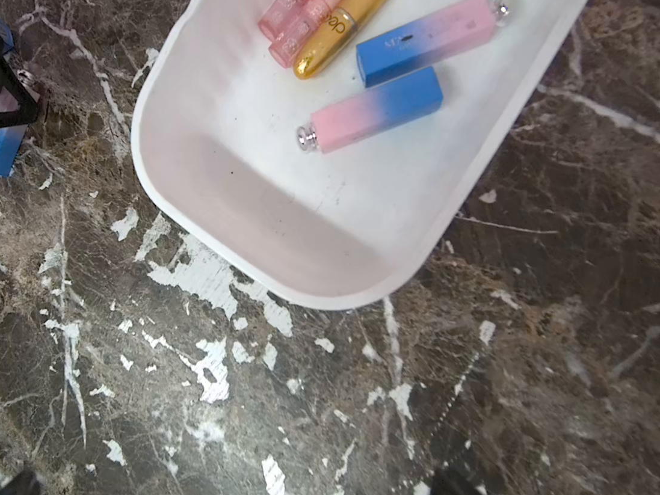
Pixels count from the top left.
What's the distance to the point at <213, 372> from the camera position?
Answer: 25.5 cm
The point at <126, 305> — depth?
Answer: 26.2 cm
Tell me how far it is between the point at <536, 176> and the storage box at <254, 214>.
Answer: 15.7 cm
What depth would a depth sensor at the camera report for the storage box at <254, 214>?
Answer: 25.7 cm
